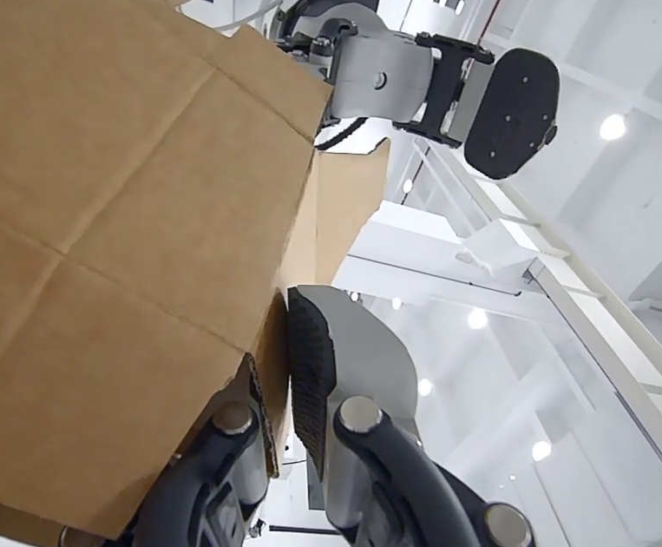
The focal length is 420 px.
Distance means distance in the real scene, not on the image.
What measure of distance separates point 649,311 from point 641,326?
89.2 centimetres

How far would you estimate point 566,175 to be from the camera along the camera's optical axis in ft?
19.280

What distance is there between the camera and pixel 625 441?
12.178 ft

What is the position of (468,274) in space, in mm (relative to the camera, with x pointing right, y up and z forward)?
(1688, -48, 5425)

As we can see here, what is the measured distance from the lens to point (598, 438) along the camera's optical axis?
3.969m

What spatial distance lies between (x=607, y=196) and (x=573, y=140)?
105.9cm

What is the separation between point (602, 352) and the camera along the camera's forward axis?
3.805 meters

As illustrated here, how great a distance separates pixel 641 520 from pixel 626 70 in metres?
5.155

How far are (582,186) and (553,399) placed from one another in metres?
2.839

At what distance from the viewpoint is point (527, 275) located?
200.35 inches

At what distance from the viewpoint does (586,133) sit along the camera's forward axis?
573.2cm

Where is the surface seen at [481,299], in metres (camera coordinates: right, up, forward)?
(1.846, -0.353, 5.327)

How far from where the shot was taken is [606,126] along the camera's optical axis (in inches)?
213.29

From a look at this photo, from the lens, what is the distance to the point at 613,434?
3834 mm

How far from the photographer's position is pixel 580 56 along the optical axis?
5.989 meters

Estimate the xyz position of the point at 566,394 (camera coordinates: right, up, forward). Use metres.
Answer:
(2.609, -1.370, 4.577)

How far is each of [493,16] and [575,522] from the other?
7927 mm
